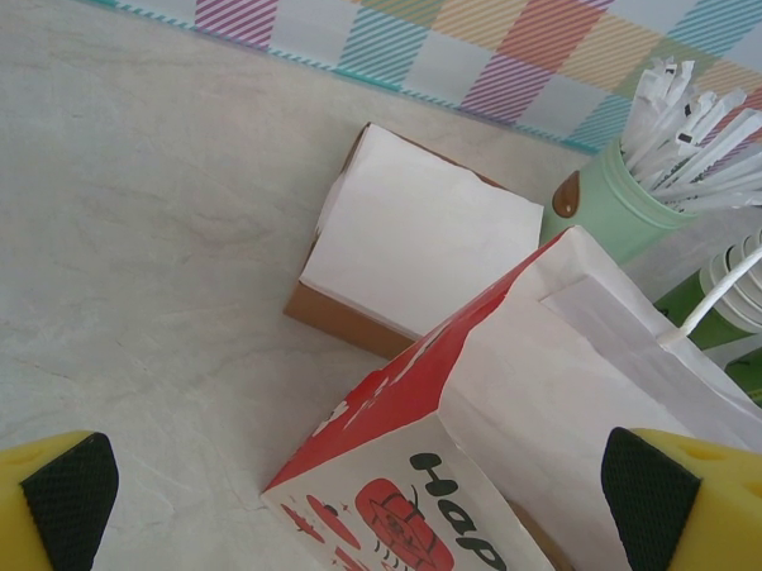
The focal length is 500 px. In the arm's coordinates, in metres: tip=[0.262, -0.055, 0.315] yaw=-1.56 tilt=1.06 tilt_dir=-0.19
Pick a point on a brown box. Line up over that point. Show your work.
Brown box: pixel (309, 305)
Going straight down, the gripper lands at: (202, 548)
Gap right in the image ~ 0.055 m
Gap up in the image ~ 0.172 m
Image right, in the arm's axes = (cos(yaw), sin(yaw)) = (cos(-1.56), sin(-1.56)) = (0.011, -1.000)
Image up, in the arm's axes = (-sin(yaw), cos(yaw)) = (1.000, 0.011)
Move = gap right * image right + gap up * image up = 0.055 * (0.011, -1.000) + 0.172 * (1.000, 0.011) = (0.173, -0.053) m
Target = tip + move = (0.262, -0.055) + (0.173, -0.053) = (0.435, -0.108) m
Distance to move = sqrt(0.173**2 + (-0.053)**2) = 0.181 m
Lined up before the move (within 0.02 m)? 0.181 >= 0.02, so no
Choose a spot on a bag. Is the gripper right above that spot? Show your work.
Bag: pixel (366, 500)
Going straight down, the gripper lands at: (202, 548)
Gap right in the image ~ 0.049 m
Gap up in the image ~ 0.009 m
Image right, in the arm's axes = (cos(yaw), sin(yaw)) = (cos(-1.56), sin(-1.56)) = (0.011, -1.000)
Image up, in the arm's axes = (-sin(yaw), cos(yaw)) = (1.000, 0.011)
Move = gap right * image right + gap up * image up = 0.049 * (0.011, -1.000) + 0.009 * (1.000, 0.011) = (0.010, -0.049) m
Target = tip + move = (0.262, -0.055) + (0.010, -0.049) = (0.272, -0.104) m
Distance to move = sqrt(0.010**2 + (-0.049)**2) = 0.050 m
Lined up (within 0.02 m)? 0.050 >= 0.02, so no
